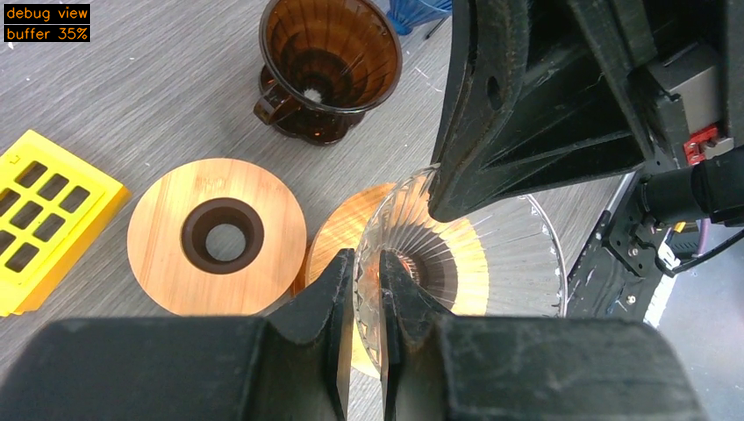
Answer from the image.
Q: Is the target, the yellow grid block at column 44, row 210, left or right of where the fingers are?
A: left
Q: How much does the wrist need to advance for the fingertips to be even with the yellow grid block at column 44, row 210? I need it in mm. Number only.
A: 69
